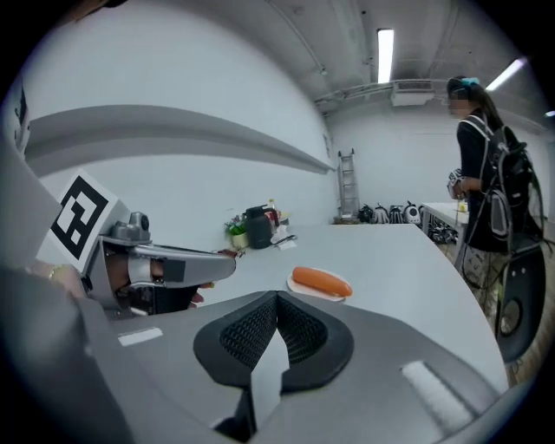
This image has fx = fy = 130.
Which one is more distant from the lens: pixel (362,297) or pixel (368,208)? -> pixel (368,208)
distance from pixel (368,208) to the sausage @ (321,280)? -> 308 cm
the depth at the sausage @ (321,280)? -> 30 cm
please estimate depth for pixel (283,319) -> 9 cm
